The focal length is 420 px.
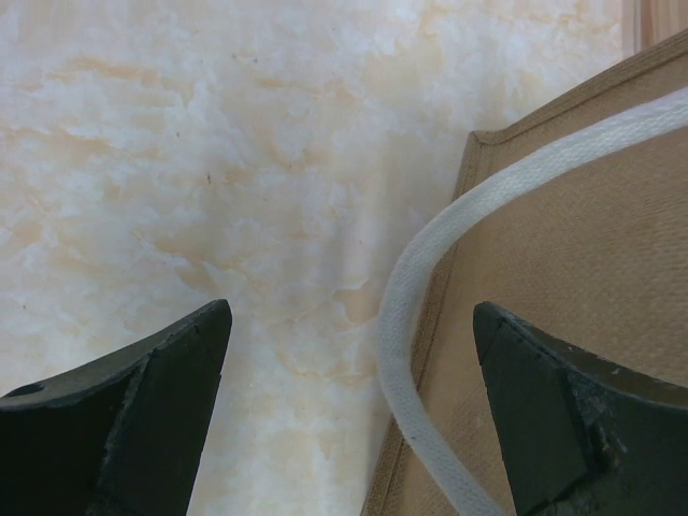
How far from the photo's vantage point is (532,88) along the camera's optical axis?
374 mm

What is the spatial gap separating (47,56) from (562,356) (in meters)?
0.31

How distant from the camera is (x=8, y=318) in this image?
0.768 ft

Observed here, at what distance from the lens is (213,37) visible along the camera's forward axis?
28.5 centimetres

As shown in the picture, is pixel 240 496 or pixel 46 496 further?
pixel 240 496

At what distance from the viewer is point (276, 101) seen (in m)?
0.30

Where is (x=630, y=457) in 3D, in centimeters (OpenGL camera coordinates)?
(4.4, -3.1, -6.6)

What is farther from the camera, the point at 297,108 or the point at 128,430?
the point at 297,108

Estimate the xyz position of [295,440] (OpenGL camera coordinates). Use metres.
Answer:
(-0.037, -0.122, -0.281)

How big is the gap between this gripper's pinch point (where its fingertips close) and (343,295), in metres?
0.15

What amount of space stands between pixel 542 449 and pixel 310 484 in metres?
0.23

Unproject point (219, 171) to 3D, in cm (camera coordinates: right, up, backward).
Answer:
(-8.6, 5.8, -27.9)

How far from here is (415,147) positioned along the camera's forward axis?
32.9 centimetres

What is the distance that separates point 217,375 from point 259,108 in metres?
0.21

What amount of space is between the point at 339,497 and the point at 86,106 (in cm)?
30.3

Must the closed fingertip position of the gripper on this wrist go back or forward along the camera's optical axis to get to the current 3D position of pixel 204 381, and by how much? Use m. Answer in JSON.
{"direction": "back", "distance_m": 0.025}

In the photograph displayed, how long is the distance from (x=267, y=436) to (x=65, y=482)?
224 mm

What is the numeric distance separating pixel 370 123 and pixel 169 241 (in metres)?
0.17

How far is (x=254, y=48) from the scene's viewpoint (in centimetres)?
29.3

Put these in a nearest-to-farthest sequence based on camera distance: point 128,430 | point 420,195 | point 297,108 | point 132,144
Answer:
point 128,430, point 132,144, point 297,108, point 420,195

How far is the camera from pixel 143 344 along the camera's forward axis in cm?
10.4

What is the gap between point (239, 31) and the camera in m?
0.29

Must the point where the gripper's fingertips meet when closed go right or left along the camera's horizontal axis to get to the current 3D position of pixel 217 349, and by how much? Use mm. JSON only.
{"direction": "left", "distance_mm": 44}

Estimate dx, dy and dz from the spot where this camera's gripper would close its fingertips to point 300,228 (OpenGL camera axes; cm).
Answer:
(-3.5, 4.0, -14.4)

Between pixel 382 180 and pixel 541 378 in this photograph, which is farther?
pixel 382 180

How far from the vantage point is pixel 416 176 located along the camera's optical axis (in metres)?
0.33

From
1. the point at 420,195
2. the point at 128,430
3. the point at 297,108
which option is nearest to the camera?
the point at 128,430
